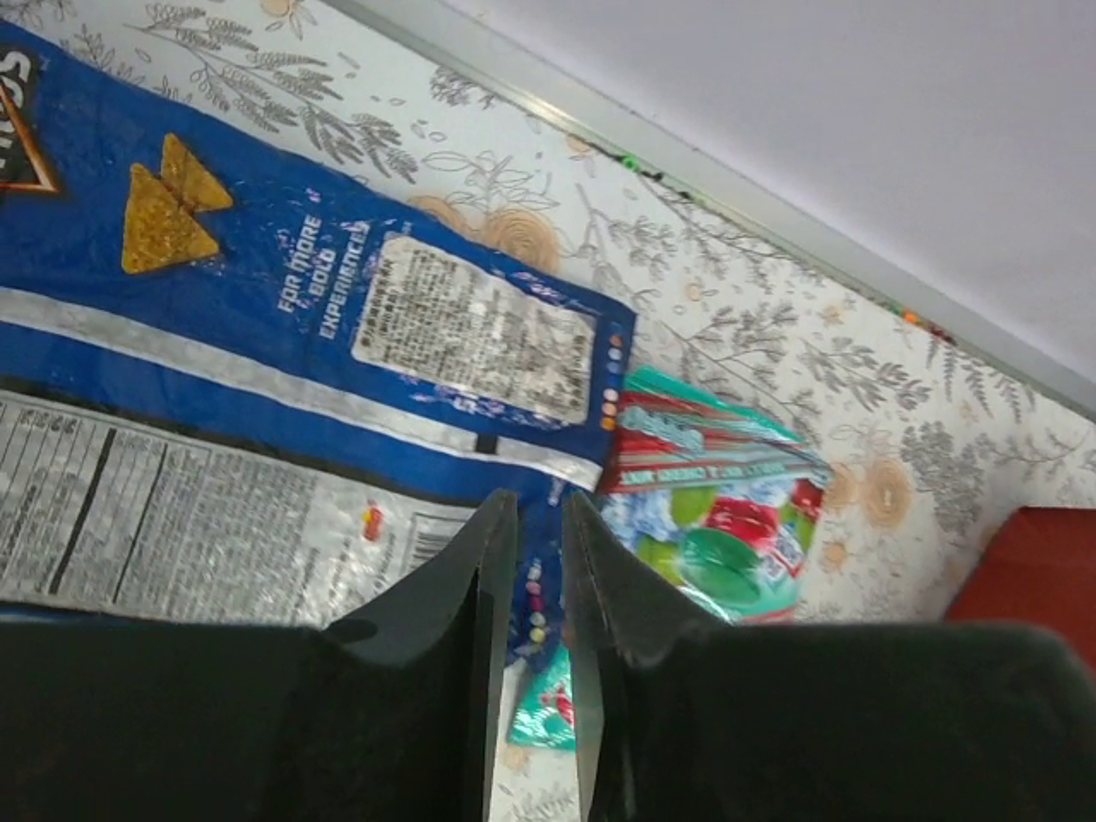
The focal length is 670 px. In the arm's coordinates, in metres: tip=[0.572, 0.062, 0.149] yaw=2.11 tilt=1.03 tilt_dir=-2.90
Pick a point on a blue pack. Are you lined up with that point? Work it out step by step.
Blue pack: pixel (271, 377)
Where the gripper would land, going straight down: (411, 493)
Error right in the picture ~ -0.049 m
Error up in the picture ~ 0.040 m
Picture right, in the arm's axes = (cos(yaw), sin(yaw)) = (cos(2.11), sin(2.11)) = (-0.513, 0.858)
Picture up, in the arm's axes = (-sin(yaw), cos(yaw)) = (-0.858, -0.513)
Move = error right * picture right + error up * picture up = -0.049 * (-0.513, 0.858) + 0.040 * (-0.858, -0.513) = (-0.009, -0.063) m
Target = tip + move = (0.572, 0.062) + (-0.009, -0.063) = (0.563, -0.001) m
Length of the move = sqrt((-0.009)**2 + (-0.063)**2) = 0.064 m
Lined up (within 0.02 m)? 0.064 >= 0.02, so no
